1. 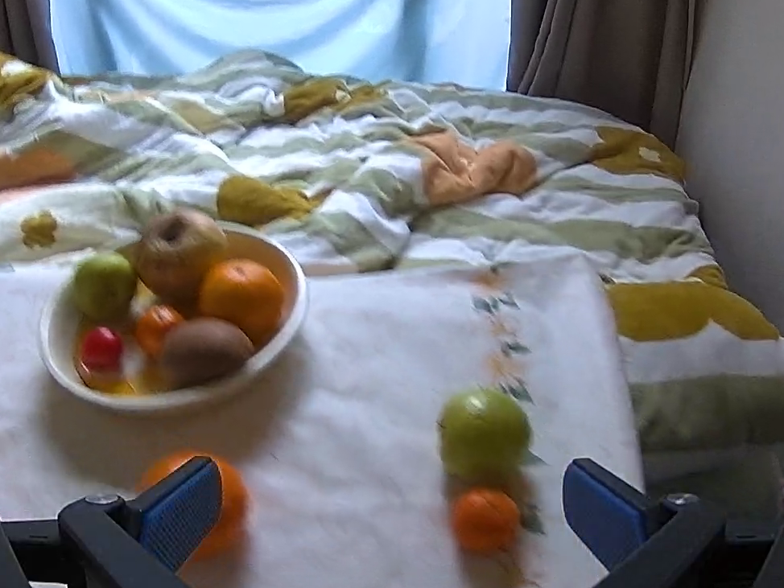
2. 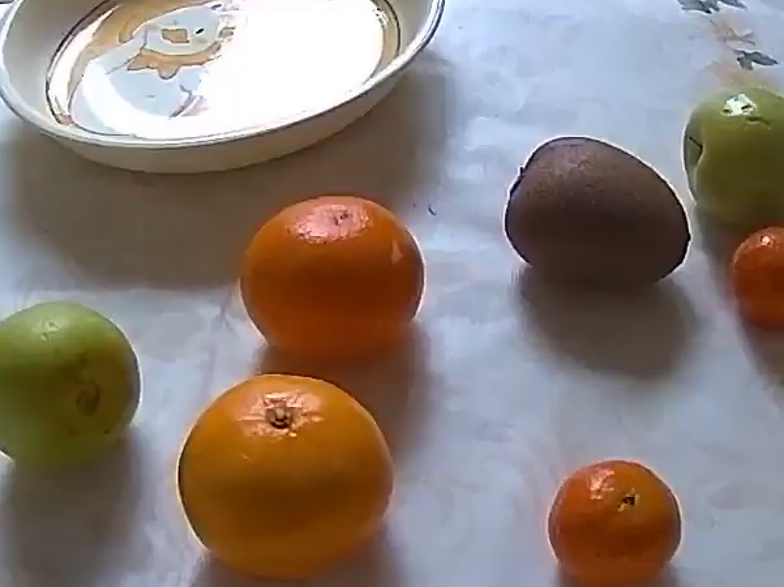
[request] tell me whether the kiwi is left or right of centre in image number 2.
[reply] right
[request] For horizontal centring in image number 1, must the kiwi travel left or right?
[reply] right
